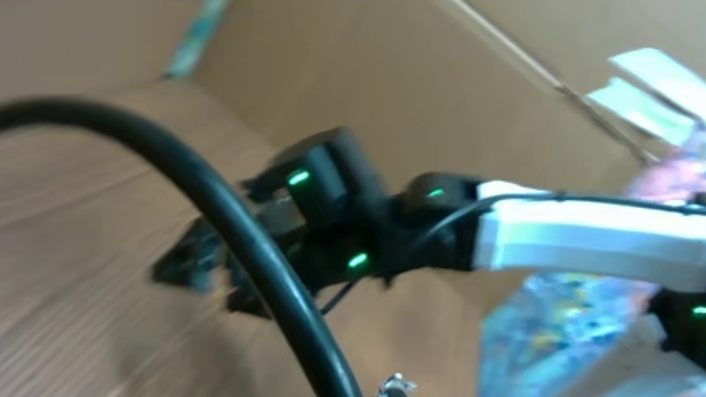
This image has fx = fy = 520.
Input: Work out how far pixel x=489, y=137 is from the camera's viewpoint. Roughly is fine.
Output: around 97 cm
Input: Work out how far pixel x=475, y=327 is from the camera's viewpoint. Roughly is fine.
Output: around 101 cm
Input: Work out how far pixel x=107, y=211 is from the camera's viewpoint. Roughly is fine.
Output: around 68 cm
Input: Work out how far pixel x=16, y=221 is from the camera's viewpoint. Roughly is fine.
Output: around 59 cm
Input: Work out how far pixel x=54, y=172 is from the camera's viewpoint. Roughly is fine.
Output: around 68 cm
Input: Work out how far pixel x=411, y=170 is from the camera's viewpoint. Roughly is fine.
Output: around 104 cm
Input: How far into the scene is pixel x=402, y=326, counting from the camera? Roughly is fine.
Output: around 87 cm
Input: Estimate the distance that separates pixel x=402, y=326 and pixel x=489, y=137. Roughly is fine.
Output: around 39 cm
